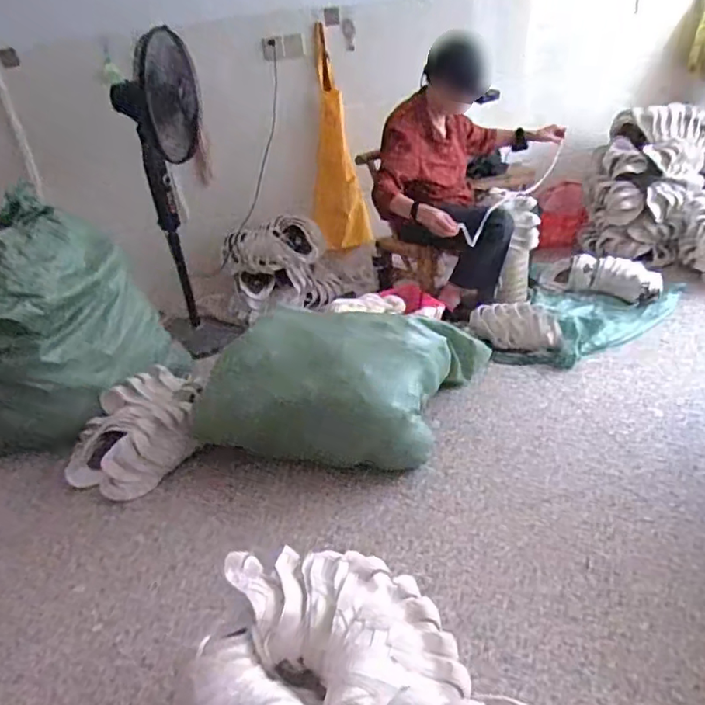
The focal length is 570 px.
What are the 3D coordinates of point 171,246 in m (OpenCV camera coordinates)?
(-0.682, -0.398, 2.150)

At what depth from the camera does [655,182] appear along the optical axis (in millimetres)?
2252

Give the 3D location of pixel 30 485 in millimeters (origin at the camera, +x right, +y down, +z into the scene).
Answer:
(-923, 382, 1640)

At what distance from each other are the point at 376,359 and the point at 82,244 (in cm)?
95.3

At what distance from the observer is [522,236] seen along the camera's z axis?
2.021m

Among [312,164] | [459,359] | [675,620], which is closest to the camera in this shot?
[675,620]

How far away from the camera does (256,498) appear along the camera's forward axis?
1456mm

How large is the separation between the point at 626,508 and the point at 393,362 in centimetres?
62.3

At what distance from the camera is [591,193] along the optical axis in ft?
8.024

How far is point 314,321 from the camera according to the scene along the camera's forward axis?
1.437m

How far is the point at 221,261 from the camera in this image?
2.283 metres

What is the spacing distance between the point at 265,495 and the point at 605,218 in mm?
1812

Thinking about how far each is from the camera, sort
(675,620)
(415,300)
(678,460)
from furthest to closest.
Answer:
(415,300)
(678,460)
(675,620)

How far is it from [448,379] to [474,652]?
2.648 feet

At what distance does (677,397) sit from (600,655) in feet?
2.821

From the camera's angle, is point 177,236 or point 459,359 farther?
point 177,236

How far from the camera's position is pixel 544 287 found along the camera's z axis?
7.162 feet

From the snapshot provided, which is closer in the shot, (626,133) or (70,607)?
(70,607)

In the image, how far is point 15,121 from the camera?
2166 millimetres

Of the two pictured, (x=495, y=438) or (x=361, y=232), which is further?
(x=361, y=232)

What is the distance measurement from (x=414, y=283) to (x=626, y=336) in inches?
30.48

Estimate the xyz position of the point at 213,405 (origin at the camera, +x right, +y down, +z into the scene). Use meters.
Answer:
(-0.385, 0.147, 1.578)

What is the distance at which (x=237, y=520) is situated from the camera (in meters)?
1.403
